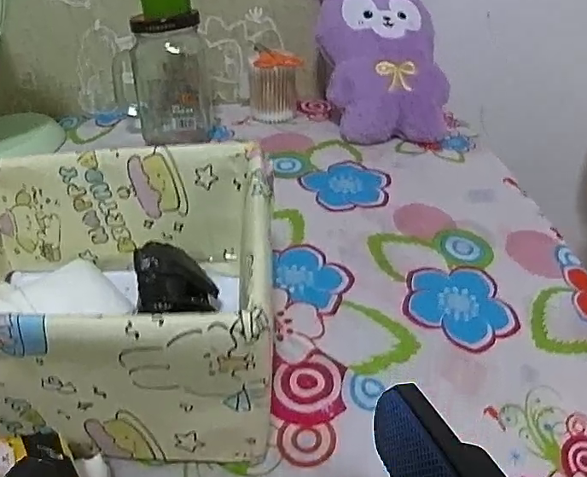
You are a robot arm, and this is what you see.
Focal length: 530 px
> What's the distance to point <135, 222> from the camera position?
roughly 32.2 cm
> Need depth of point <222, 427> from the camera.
roughly 21.8 cm
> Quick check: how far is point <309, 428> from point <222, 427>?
roughly 5.8 cm
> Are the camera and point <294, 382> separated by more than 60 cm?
no
